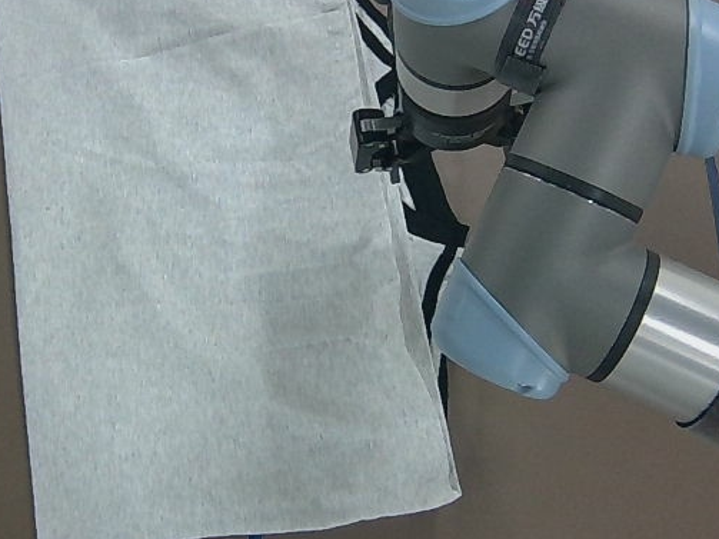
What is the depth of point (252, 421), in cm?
78.8
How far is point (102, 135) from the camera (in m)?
0.883
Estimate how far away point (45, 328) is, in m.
0.810
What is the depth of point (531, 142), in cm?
51.2
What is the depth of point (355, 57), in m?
0.899
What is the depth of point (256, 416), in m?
0.789
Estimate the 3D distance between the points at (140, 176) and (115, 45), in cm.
13.2
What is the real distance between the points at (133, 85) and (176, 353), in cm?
24.7
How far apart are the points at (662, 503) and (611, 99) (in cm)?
42.6
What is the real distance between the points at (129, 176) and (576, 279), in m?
0.467
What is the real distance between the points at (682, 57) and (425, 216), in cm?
38.6
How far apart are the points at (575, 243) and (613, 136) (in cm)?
5.6
